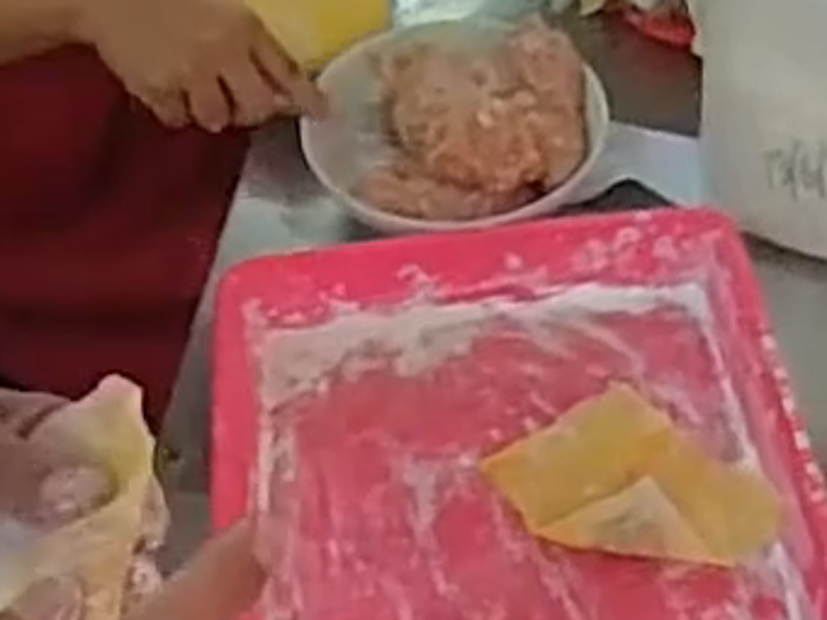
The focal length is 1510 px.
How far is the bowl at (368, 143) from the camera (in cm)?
86.6
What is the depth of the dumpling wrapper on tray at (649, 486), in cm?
74.7
